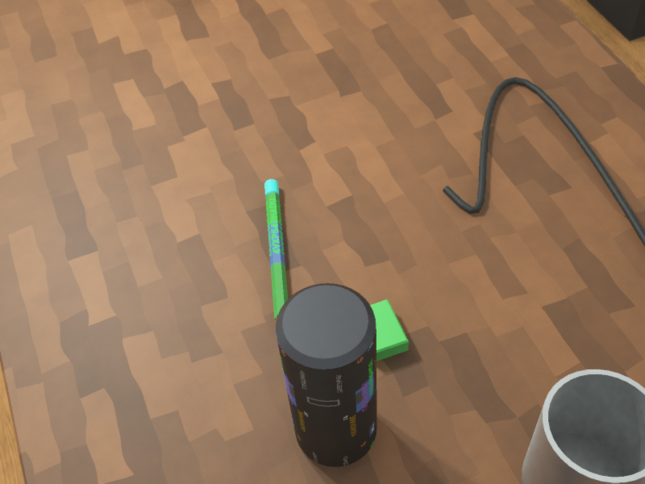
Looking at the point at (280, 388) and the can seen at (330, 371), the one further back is the point at (280, 388).
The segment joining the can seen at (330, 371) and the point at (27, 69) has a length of 509 mm.
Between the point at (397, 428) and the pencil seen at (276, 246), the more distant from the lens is the pencil seen at (276, 246).
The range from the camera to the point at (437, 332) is 575 mm.
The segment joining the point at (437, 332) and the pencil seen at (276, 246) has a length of 137 mm.
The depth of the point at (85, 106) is 738 mm.
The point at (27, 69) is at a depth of 774 mm.
